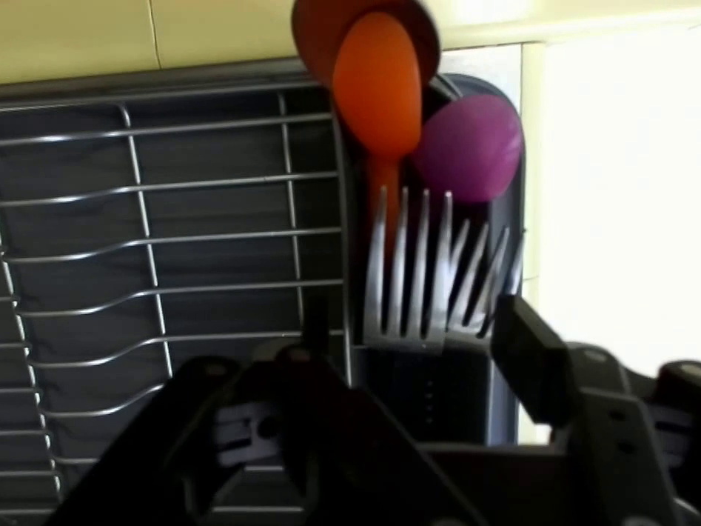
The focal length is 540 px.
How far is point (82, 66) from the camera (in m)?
0.332
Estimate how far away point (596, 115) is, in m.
0.330
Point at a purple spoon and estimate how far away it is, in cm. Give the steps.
Location: (473, 148)
Edge pixels: (424, 124), (519, 166)
Span in the image = √((519 - 424)² + (166 - 124)²) = 104 px
Real span ≈ 3.2 cm
Depth = focal length × real span / span in the image = 540 × 3.2 / 104 = 16.6 cm
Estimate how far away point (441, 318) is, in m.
0.183
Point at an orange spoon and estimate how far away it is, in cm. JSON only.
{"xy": [380, 88], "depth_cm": 16.2}
